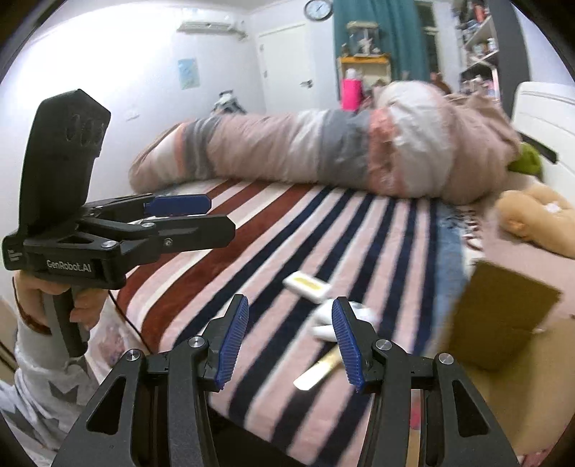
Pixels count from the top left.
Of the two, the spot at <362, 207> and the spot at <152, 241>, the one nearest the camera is the spot at <152, 241>.
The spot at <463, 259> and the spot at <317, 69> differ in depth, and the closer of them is the spot at <463, 259>.
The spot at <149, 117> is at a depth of 171.0 centimetres.
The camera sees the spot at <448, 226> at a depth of 47.3 centimetres.
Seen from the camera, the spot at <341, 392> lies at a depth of 23.2 centimetres.
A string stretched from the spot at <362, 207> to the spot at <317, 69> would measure 295.9 centimetres.
